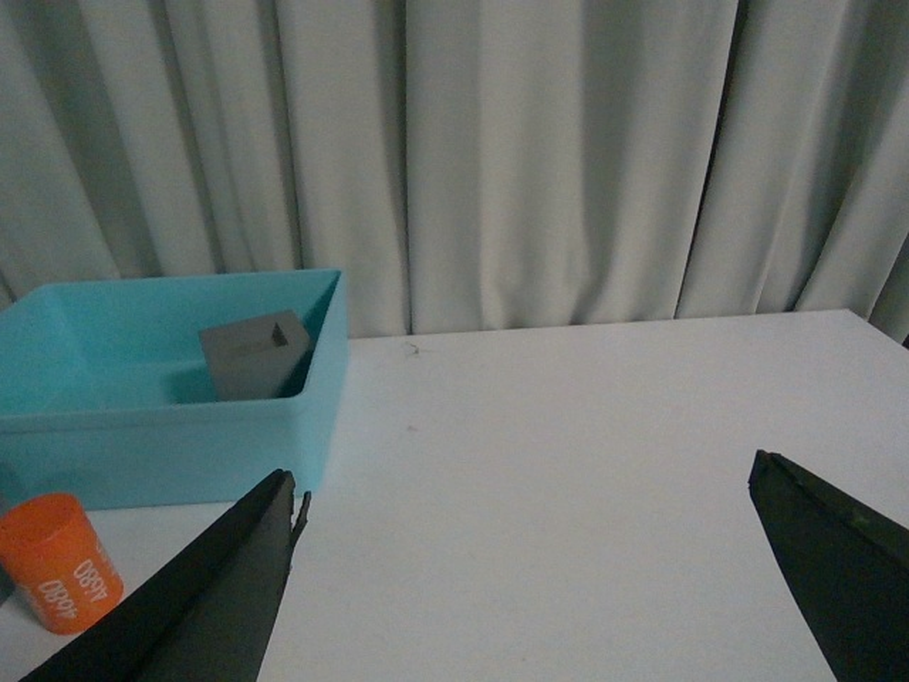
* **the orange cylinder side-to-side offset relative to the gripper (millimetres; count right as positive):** -245
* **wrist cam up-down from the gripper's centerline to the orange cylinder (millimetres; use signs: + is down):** 199
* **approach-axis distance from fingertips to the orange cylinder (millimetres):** 147
